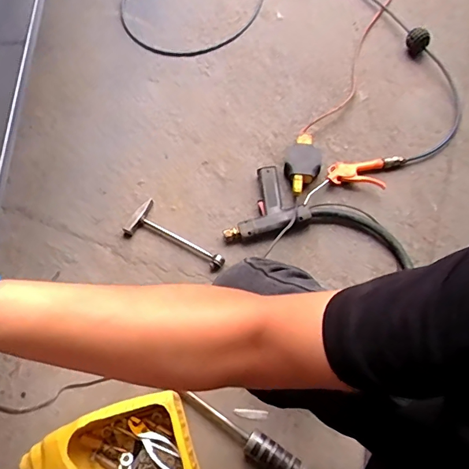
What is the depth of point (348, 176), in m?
1.00
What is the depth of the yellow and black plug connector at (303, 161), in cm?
103.5
